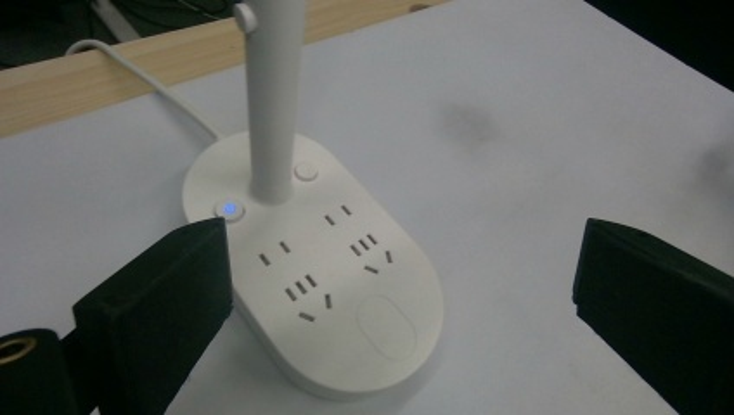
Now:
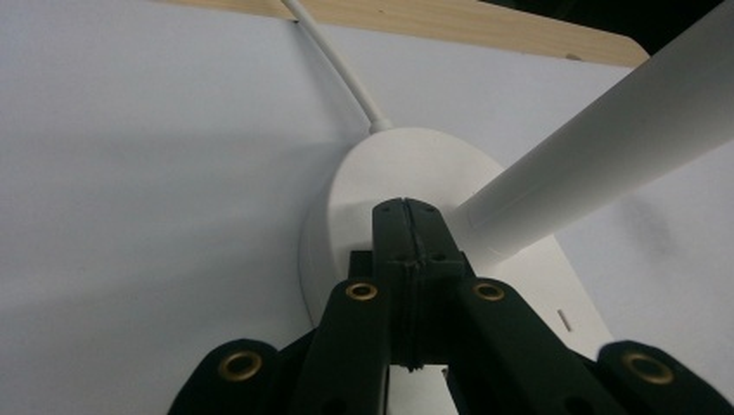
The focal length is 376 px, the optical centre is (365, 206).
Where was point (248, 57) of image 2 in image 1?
[132, 129]
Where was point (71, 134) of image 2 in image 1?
[44, 212]
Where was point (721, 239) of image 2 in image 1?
[546, 111]
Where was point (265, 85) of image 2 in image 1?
[147, 142]
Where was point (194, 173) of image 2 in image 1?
[117, 208]
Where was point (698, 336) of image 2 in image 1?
[509, 189]
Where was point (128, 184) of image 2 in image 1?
[83, 226]
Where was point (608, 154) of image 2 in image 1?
[257, 129]
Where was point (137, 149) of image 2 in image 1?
[81, 207]
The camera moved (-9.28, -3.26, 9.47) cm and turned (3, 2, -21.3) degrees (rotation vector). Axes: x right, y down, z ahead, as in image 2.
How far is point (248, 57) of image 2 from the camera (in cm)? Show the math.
Match in image 1: (132, 129)
Lens distortion: small
With the camera's turn undone = (132, 129) rotated by (-3, -2, 21.3) degrees = (158, 66)
Parallax in x = 158 - 248 = -90 px
Pixels from centre = 158 - 365 = -207 px
Depth = (focal length * move right - pixels from centre * move ahead) / parallax = (376 * (-9.28) - (-207) * 9.47) / (-90) = (-3489.28 - (-1960.29)) / (-90) = -1528.99 / (-90) = 17.0 cm
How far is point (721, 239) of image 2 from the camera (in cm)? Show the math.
Match in image 1: (546, 111)
Lens distortion: small
With the camera's turn undone = (546, 111) rotated by (-3, -2, 21.3) degrees = (547, 200)
Parallax in x = 547 - 721 = -174 px
Pixels from centre = 547 - 365 = 182 px
Depth = (focal length * move right - pixels from centre * move ahead) / parallax = (376 * (-9.28) - 182 * 9.47) / (-174) = (-3489.28 - 1723.54) / (-174) = -5212.82 / (-174) = 30.0 cm
